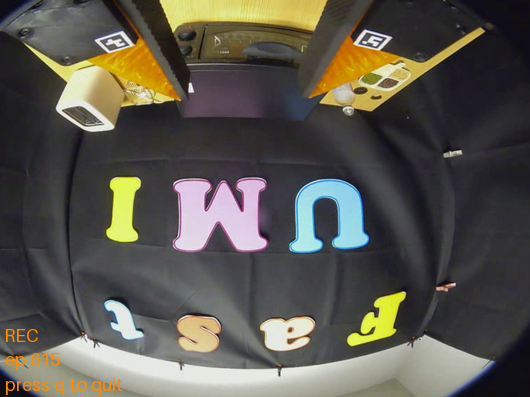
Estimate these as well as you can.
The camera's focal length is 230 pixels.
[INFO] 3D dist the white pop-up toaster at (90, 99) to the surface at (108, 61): 54.1 centimetres.
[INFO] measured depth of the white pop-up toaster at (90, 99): 40.2 centimetres.
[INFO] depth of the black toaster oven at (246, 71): 34.3 centimetres.
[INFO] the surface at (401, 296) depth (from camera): 88.8 centimetres.
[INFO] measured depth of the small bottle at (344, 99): 52.5 centimetres.
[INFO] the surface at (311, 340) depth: 85.8 centimetres.
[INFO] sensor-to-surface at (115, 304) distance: 80.1 centimetres.
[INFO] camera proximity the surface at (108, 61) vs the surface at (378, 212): The surface at (108, 61).
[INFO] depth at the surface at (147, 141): 82.3 centimetres.
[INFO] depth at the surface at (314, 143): 86.3 centimetres.
